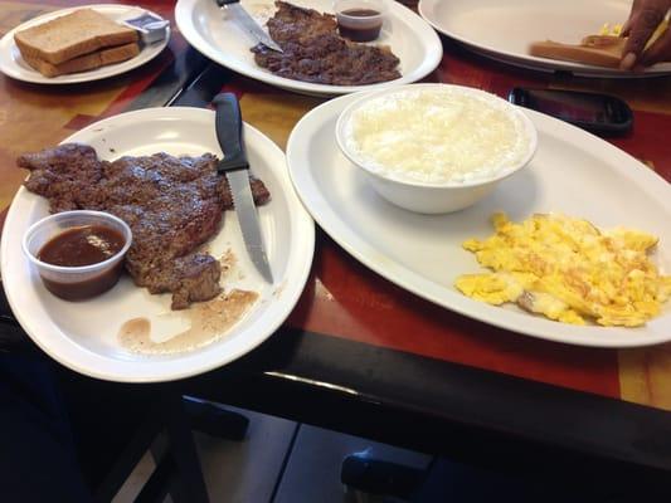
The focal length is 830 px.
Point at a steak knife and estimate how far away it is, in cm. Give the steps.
Location: (241, 179)
Opposite edges: (223, 93), (268, 282)
Size in pixels = √((268 - 223)² + (282 - 93)²) = 194 px
Real size ≈ 15.8 cm
Depth = focal length · real size / size in pixels = 830 · 15.8 / 194 = 67.6 cm
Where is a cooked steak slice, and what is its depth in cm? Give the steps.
Location: (149, 209)
Opposite edges: (28, 154), (219, 267)
Size in pixels = √((219 - 28)² + (267 - 154)²) = 222 px
Real size ≈ 17.4 cm
Depth = focal length · real size / size in pixels = 830 · 17.4 / 222 = 65.1 cm
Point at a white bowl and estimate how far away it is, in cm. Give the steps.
Location: (434, 190)
Opposite edges: (341, 150), (530, 160)
Size in pixels = √((530 - 341)² + (160 - 150)²) = 189 px
Real size ≈ 14.2 cm
Depth = focal length · real size / size in pixels = 830 · 14.2 / 189 = 62.4 cm
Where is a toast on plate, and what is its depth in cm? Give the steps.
Location: (72, 37)
Opposite edges: (16, 44), (135, 30)
Size in pixels = √((135 - 16)² + (44 - 30)²) = 120 px
Real size ≈ 11.9 cm
Depth = focal length · real size / size in pixels = 830 · 11.9 / 120 = 82.3 cm
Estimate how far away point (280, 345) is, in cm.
56.7
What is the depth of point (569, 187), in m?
0.697
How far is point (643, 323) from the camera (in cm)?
55.7
